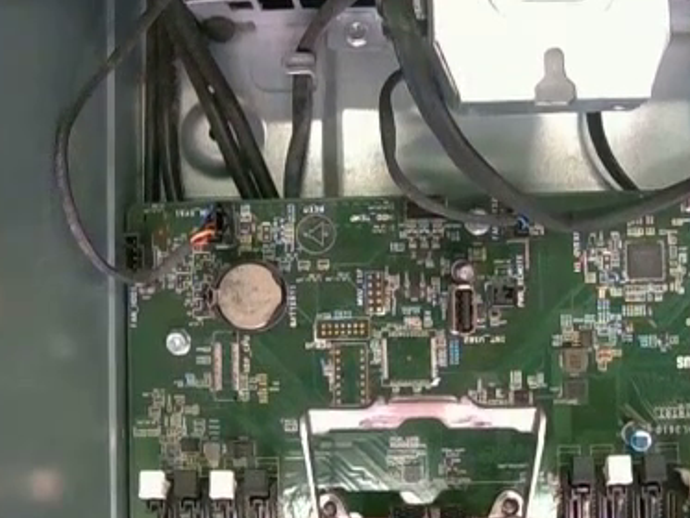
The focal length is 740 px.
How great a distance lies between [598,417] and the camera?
0.731 feet

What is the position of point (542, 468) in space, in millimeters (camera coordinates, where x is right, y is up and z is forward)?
(61, -65, 223)

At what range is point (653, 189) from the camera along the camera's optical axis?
0.775ft

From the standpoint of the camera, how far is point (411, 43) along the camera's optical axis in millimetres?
159

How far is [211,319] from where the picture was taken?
23.3 centimetres

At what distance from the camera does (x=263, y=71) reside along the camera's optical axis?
0.827 ft

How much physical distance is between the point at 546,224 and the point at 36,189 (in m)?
0.14

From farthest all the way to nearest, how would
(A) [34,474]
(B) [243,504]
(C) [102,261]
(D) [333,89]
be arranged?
(D) [333,89] > (B) [243,504] > (C) [102,261] > (A) [34,474]

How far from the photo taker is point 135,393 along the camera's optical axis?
23.4 cm

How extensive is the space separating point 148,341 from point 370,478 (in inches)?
3.21

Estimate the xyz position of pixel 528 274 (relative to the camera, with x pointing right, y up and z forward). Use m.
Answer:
(0.057, -0.005, 0.226)

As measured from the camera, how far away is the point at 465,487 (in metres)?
0.23

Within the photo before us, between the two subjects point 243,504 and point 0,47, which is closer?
point 0,47

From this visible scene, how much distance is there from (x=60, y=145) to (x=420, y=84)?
9.7cm

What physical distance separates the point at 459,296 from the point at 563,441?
55mm

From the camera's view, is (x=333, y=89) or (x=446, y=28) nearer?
(x=446, y=28)

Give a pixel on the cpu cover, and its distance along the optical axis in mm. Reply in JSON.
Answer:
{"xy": [426, 413], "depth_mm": 226}

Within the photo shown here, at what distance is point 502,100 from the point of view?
14.7 centimetres
